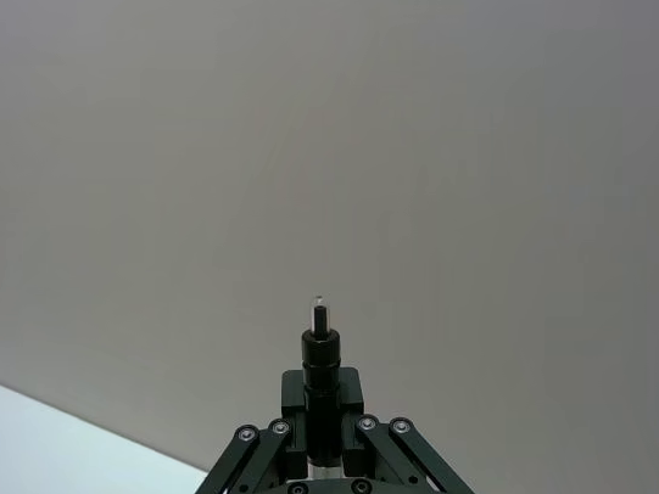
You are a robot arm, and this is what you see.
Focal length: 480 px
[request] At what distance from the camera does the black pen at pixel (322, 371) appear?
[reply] About 14.1 cm
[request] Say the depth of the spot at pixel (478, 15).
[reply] About 23.1 cm
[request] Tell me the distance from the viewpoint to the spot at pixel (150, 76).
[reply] About 32.5 cm
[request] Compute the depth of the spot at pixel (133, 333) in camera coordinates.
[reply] About 41.6 cm
